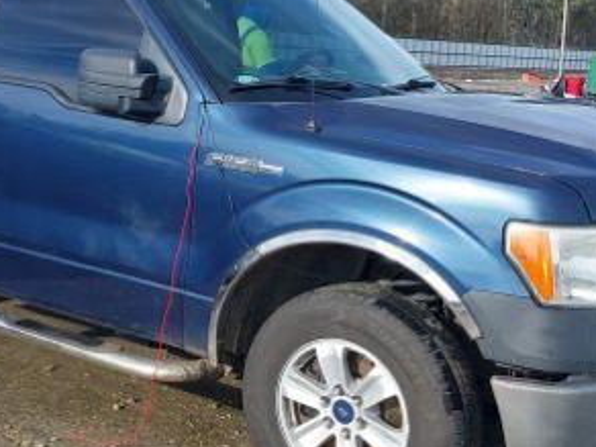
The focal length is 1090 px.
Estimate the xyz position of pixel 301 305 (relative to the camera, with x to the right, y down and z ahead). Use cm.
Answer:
(1, 28, 378)

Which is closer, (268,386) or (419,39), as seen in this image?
(268,386)

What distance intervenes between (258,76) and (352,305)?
1075mm

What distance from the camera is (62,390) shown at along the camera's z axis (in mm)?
4987

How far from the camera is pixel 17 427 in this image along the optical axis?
4494 mm

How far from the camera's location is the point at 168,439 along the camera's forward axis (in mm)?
4511

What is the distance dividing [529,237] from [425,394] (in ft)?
1.97

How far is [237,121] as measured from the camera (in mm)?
3926

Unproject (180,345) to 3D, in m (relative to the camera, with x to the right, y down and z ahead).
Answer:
(-0.45, 0.47, 4.15)

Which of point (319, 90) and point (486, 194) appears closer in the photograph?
point (486, 194)

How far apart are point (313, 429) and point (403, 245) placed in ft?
2.42

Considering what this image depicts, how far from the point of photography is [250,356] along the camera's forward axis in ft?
12.8

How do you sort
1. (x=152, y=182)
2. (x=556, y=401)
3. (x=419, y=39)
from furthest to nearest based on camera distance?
(x=419, y=39) > (x=152, y=182) > (x=556, y=401)

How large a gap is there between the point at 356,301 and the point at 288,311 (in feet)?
0.89

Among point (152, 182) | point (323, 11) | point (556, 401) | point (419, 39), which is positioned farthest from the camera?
point (419, 39)

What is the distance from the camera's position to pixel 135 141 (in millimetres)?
4119

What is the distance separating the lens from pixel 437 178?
3.52 meters

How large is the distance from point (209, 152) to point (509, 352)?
1283mm

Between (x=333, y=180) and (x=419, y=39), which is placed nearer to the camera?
(x=333, y=180)

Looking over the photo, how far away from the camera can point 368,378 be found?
3643 mm

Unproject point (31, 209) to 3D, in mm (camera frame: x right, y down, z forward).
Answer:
(-1100, -59, 4426)

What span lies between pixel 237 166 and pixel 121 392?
1.64 metres

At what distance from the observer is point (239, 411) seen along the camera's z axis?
193 inches
